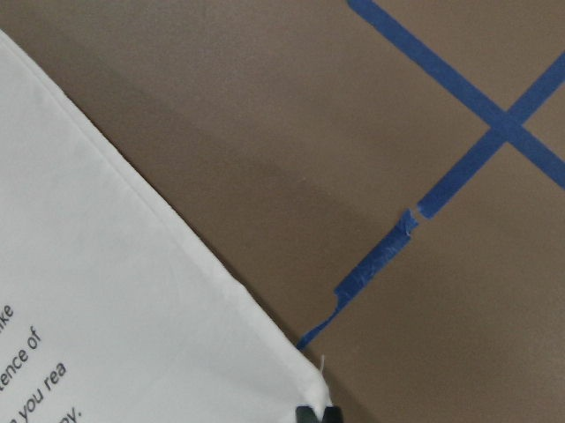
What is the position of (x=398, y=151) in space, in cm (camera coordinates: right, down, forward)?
(5.9, -3.0, 21.0)

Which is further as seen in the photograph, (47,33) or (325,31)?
(47,33)

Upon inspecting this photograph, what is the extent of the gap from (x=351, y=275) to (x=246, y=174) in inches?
3.06

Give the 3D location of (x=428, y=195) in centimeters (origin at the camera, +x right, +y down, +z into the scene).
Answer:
(7.3, -0.8, 20.7)

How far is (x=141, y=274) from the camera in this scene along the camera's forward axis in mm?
215

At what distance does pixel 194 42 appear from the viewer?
0.230m

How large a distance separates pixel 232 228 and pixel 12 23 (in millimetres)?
188

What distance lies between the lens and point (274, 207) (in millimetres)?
219

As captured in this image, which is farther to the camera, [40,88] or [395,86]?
[40,88]

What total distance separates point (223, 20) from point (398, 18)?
9.5 cm

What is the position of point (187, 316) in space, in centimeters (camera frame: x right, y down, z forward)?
(-4.9, 5.4, 20.8)

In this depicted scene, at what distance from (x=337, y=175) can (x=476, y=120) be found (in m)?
0.074

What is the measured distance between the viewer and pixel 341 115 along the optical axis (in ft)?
0.707

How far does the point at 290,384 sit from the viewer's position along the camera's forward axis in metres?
0.174

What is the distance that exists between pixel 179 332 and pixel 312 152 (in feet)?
0.382

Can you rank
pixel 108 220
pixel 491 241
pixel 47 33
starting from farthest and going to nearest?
pixel 47 33
pixel 108 220
pixel 491 241

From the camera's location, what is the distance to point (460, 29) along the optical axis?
20.8 centimetres

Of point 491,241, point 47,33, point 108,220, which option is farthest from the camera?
point 47,33

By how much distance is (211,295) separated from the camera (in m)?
0.205

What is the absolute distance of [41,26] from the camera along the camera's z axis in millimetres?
245

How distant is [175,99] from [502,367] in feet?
0.723

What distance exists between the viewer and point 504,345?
0.199 meters
